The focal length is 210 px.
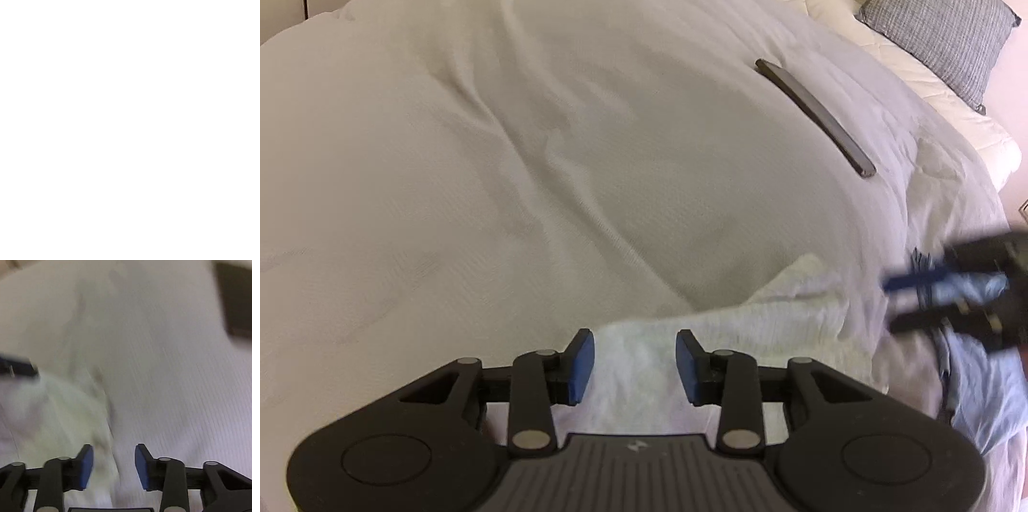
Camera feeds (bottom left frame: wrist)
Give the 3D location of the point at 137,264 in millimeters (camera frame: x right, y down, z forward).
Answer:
(24, -219, 343)

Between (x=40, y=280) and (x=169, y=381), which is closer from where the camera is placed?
(x=169, y=381)

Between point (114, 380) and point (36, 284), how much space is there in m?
0.515

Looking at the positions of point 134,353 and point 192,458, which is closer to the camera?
point 192,458

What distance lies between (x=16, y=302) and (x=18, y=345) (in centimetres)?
25.0

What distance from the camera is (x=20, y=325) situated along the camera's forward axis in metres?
0.452

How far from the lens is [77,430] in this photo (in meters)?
0.246

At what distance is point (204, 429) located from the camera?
21.0 cm

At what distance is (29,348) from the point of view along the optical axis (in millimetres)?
375

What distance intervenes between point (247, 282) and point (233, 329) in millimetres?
105

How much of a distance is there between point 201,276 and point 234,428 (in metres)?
0.216

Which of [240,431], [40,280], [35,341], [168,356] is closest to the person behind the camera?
[240,431]

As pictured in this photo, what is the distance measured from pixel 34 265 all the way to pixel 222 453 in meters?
0.937

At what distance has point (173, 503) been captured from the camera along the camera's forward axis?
0.060 meters

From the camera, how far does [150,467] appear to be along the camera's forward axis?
0.322ft

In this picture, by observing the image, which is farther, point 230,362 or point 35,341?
point 35,341

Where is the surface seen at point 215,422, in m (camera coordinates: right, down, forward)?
(0.094, 0.037, 0.210)

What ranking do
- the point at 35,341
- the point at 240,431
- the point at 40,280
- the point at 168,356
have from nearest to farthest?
the point at 240,431 → the point at 168,356 → the point at 35,341 → the point at 40,280

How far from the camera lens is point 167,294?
0.895ft

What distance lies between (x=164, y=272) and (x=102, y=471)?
291 mm

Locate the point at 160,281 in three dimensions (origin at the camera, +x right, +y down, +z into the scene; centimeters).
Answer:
(5.3, -15.6, 29.0)

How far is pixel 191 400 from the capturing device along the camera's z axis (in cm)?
22.6

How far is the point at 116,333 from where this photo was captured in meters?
0.292
